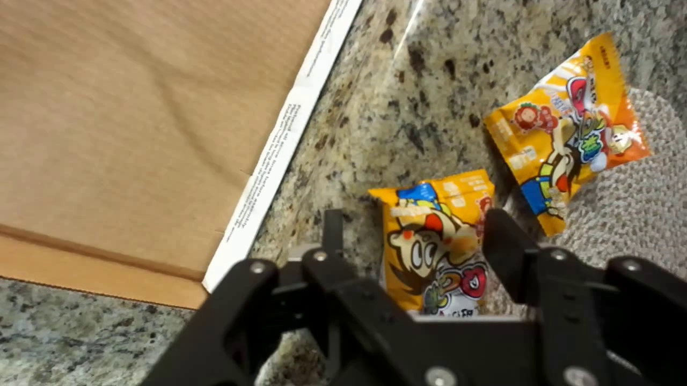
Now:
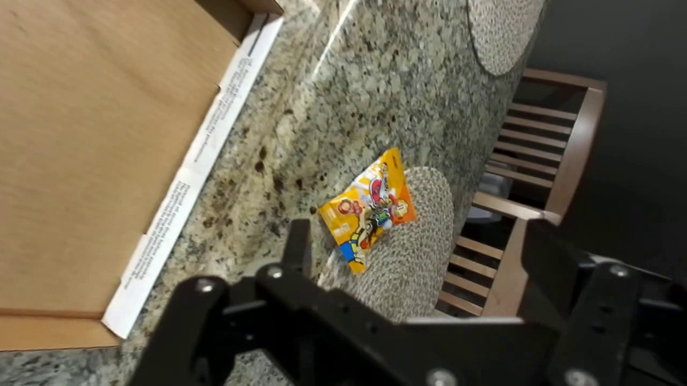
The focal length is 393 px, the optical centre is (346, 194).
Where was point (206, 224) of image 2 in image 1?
[318, 146]
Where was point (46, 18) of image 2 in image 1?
out of view
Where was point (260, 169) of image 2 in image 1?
[387, 39]
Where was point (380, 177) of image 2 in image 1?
[583, 76]
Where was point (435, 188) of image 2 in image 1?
[664, 133]
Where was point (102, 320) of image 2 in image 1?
[202, 282]
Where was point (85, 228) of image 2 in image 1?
[178, 156]
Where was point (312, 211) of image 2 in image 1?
[473, 122]
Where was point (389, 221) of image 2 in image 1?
[603, 155]
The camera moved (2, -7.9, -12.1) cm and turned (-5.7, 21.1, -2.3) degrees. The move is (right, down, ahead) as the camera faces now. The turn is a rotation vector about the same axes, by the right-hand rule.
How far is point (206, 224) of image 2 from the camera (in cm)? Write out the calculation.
Same point in image 1: (318, 146)
Lens distortion: small
Corrected for the turn = (318, 146) rotated by (5.7, -21.1, 2.3) degrees = (162, 94)
Parallax in y = 94 - 224 = -130 px
Pixels from centre = 94 - 194 = -100 px
Depth = (focal length · move down - pixels from centre · move ahead) / parallax = (393 · (-7.9) - (-100) · (-12.1)) / (-130) = (-3104.7 - 1210) / (-130) = -4314.7 / (-130) = 33.2 cm
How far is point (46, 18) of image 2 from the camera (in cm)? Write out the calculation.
Same point in image 1: out of view, so can't triangulate
Depth by eye ≈ 26.2 cm
